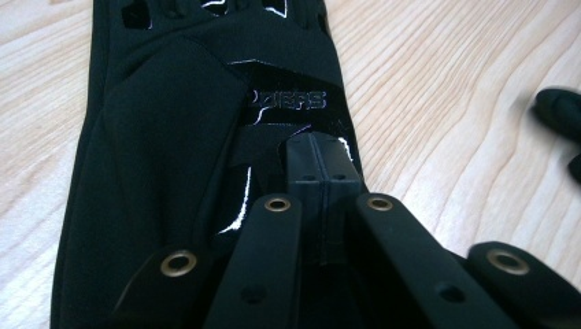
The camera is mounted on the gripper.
The spot at (436, 88) is at a depth of 14.9 cm.
The camera sees the spot at (314, 210) at a depth of 8.5 cm.
Judging by eye, the spot at (70, 104) is 11.2 cm from the camera.
Measured from the camera, the closer of the spot at (21, 135) and the spot at (119, 250) is the spot at (119, 250).
From the spot at (436, 88) to the spot at (21, 135) it is 17.7 cm.
